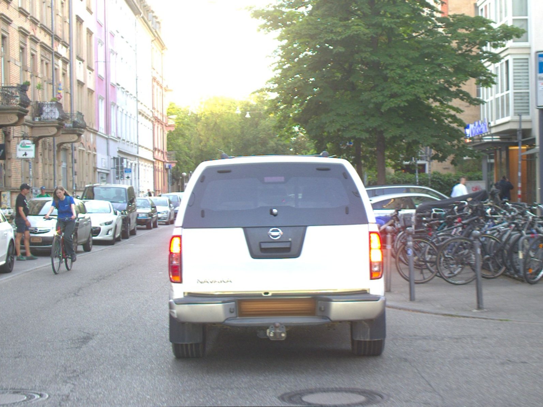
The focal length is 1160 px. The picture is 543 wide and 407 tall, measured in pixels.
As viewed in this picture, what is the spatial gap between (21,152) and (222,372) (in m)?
36.1

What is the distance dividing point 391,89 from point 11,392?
26209 millimetres

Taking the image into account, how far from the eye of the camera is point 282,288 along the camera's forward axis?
905 cm

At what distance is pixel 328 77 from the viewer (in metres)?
34.3

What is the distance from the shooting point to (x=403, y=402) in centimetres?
832

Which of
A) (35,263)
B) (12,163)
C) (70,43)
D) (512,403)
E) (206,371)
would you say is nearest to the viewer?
(512,403)

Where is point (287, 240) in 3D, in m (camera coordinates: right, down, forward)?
(0.13, 0.29, 9.14)

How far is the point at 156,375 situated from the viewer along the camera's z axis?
31.5 feet

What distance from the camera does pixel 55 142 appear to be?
51428 mm

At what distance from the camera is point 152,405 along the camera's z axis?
8.23 metres

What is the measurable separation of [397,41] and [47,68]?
19.1m

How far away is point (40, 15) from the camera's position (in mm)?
48118

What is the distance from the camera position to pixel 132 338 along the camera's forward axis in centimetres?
1219

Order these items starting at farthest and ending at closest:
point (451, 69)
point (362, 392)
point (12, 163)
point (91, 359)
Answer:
point (12, 163) → point (451, 69) → point (91, 359) → point (362, 392)

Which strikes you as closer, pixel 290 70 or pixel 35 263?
pixel 35 263

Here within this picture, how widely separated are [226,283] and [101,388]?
49.2 inches

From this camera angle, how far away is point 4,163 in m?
42.2

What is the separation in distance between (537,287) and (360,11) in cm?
2108

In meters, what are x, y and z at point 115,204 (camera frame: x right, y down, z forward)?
(-5.19, 0.04, 38.68)

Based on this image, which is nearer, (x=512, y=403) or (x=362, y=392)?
(x=512, y=403)

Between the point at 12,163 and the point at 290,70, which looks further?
the point at 12,163

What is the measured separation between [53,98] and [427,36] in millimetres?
21490

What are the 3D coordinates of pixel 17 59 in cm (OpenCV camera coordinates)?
(-974, -551, 4447)
